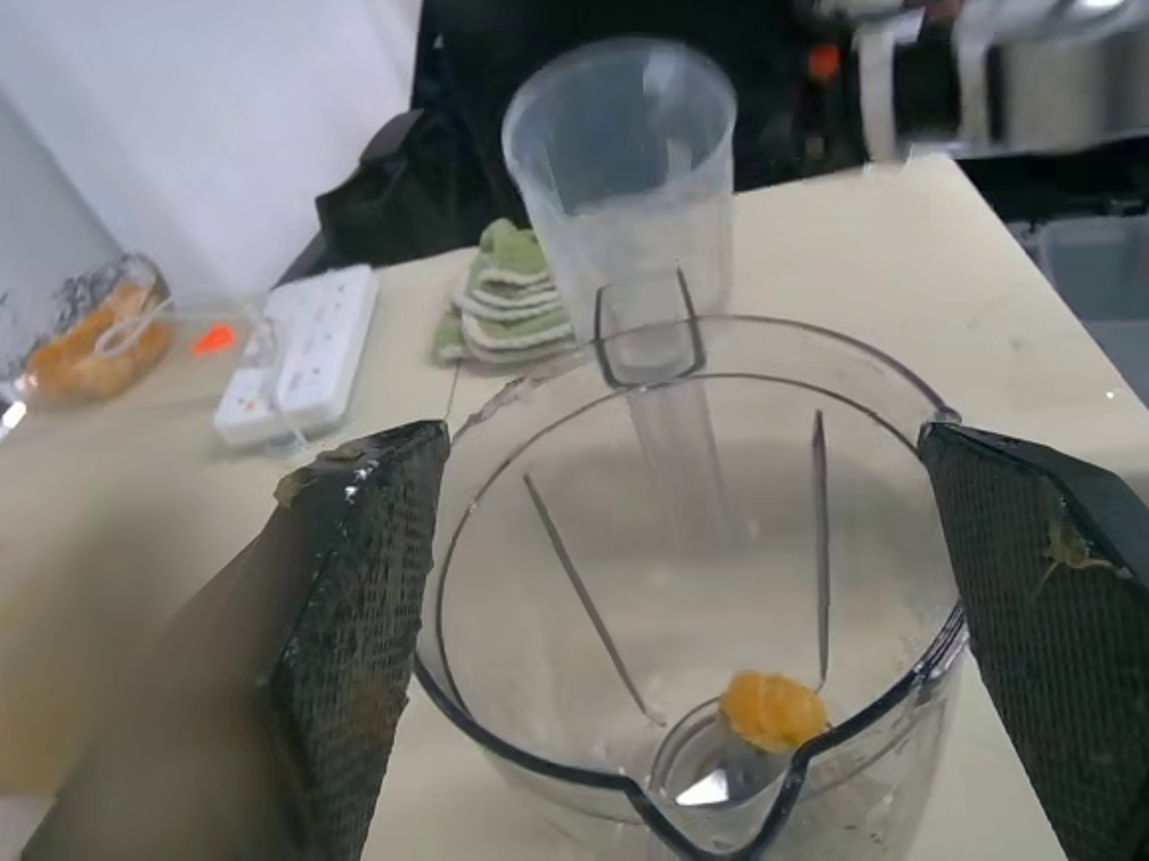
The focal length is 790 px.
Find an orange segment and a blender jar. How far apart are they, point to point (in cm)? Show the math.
Orange segment: pixel (773, 710), depth ≈ 26.7 cm
Blender jar: pixel (542, 541), depth ≈ 23.3 cm
Difference in the image plane ≈ 9.9 cm
Depth difference = 26.7 - 23.3 = 3.4 cm
Straight-line distance = sqrt(difference in the image plane^2 + depth difference^2) = sqrt(9.9^2 + 3.4^2) = 10.5 cm
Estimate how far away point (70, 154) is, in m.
0.913
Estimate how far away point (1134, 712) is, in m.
0.061
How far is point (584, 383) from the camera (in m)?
0.229
